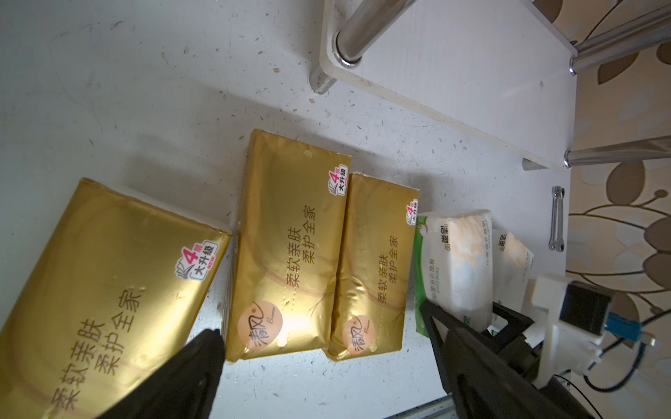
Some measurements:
Question: How far apart are the jaw tips and the gold tissue boxes near (290, 246)? I need it in centimeters.
Answer: 8.8

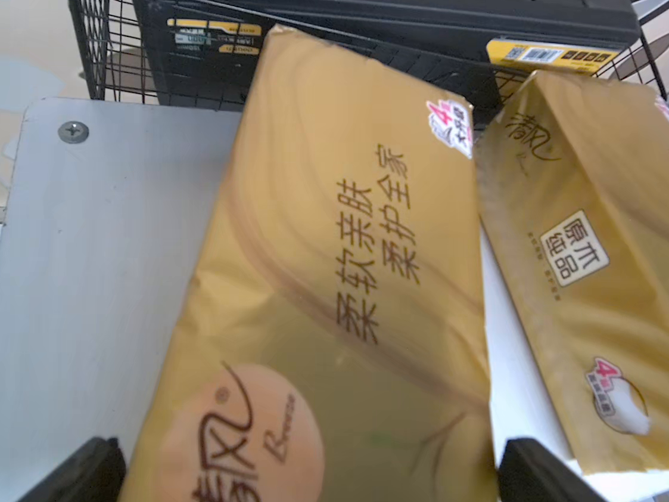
Question: How far apart are the jaw tips and the basket near (89, 31)? I need it in centimeters.
Answer: 18.0

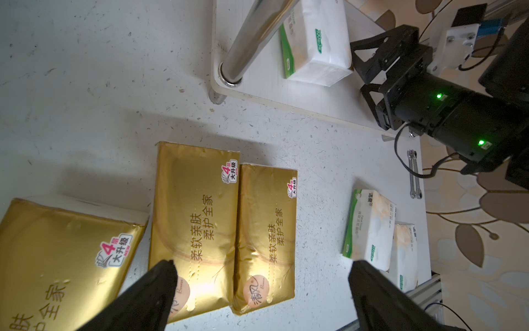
Question: How far apart are the jaw tips and the chrome shelf leg near (251, 37)? I need it in centimeters.
Answer: 16.5

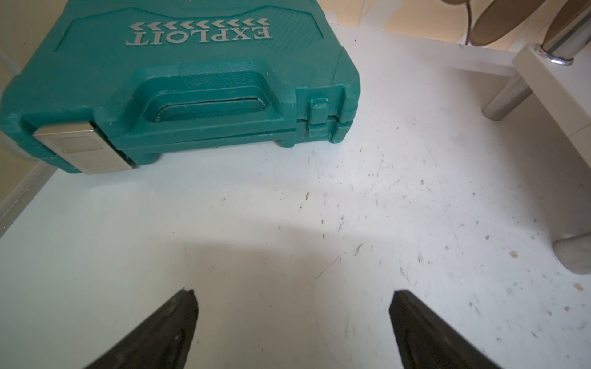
Question: How far apart are the jaw tips and the teal tool case near (178, 83)? I need it in centimeters.
Answer: 16.5

